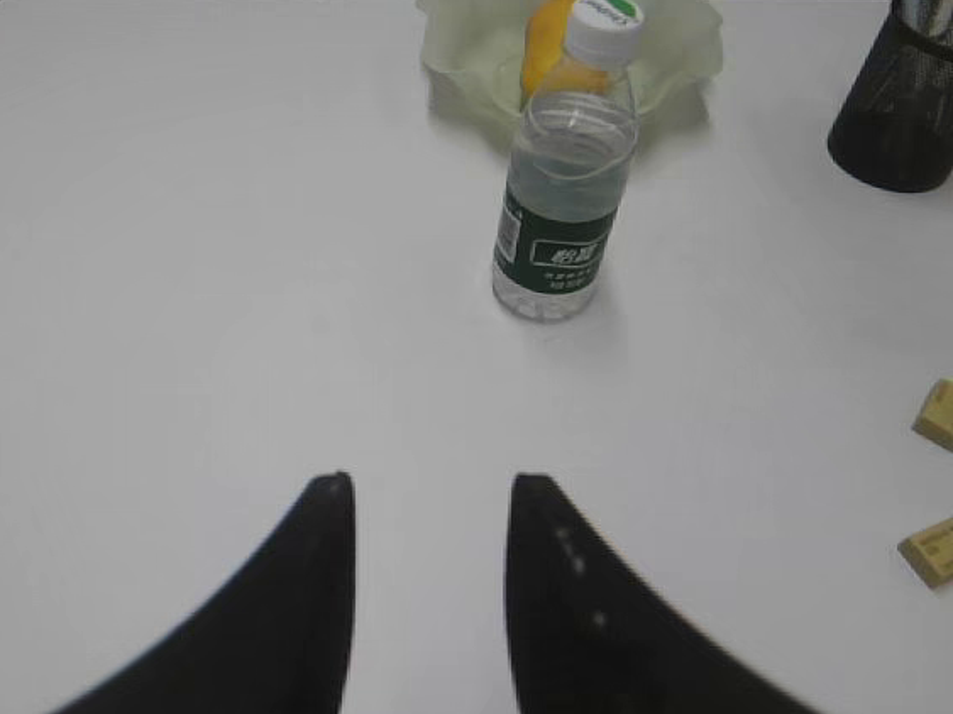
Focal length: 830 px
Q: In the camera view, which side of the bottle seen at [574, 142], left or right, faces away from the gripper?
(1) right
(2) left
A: (1) right
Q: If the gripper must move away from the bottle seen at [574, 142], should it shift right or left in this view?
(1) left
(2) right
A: (1) left
